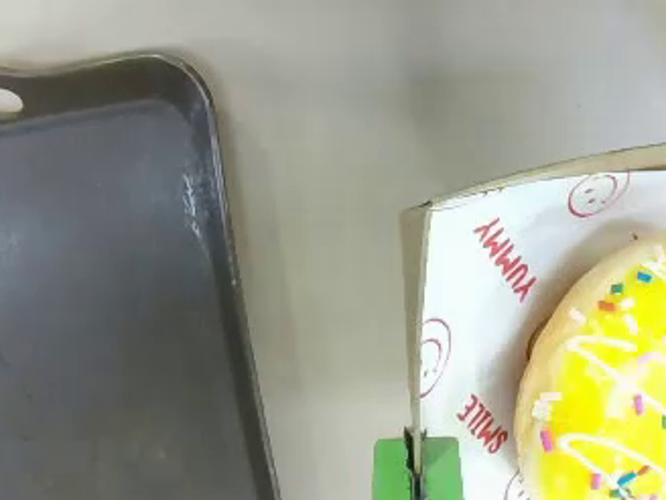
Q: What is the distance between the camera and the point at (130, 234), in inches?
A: Approximately 14.1 in.
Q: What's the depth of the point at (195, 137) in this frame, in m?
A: Looks like 0.345 m.
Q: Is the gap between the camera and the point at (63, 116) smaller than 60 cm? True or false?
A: true
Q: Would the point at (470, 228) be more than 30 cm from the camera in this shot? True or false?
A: false
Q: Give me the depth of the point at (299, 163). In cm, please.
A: The camera is 35.1 cm from the point at (299, 163).
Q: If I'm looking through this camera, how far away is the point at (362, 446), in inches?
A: Close to 15.0 in.
